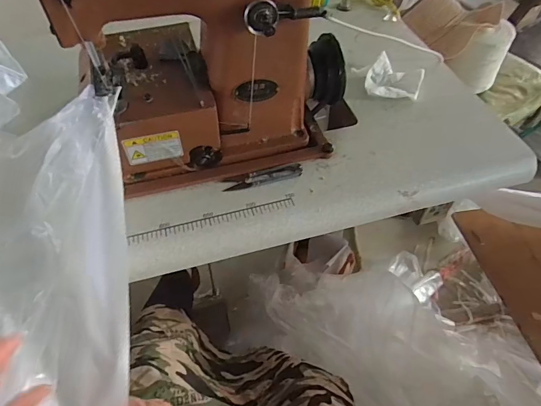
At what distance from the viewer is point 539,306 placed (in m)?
0.597

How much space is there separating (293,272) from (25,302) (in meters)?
0.660

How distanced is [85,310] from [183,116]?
0.220 metres

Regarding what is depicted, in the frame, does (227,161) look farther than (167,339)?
No

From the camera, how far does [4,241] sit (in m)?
0.381

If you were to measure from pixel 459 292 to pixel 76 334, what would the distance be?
108.4 cm

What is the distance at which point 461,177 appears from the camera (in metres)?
0.488

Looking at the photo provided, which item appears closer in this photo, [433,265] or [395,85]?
[395,85]

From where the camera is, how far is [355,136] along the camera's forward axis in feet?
1.755

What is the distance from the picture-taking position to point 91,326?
1.184 feet

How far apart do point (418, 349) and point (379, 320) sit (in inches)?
3.38

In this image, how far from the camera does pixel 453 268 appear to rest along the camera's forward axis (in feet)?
4.003

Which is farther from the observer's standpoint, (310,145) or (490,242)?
(490,242)

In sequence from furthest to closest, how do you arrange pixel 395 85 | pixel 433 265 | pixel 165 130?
pixel 433 265
pixel 395 85
pixel 165 130

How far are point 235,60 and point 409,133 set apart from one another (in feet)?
0.871

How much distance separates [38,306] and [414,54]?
25.70 inches

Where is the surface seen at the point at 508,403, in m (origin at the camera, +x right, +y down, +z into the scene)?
(0.372, 0.313, 0.600)

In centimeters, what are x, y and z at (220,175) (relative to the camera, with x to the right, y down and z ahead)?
(-6.4, -3.4, 48.8)

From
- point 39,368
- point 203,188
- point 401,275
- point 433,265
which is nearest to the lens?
point 39,368

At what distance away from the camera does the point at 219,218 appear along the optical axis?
449mm

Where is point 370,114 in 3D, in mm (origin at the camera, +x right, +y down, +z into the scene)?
(146, -129, 561)

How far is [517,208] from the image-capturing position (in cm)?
64.5

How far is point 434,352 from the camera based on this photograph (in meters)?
0.723
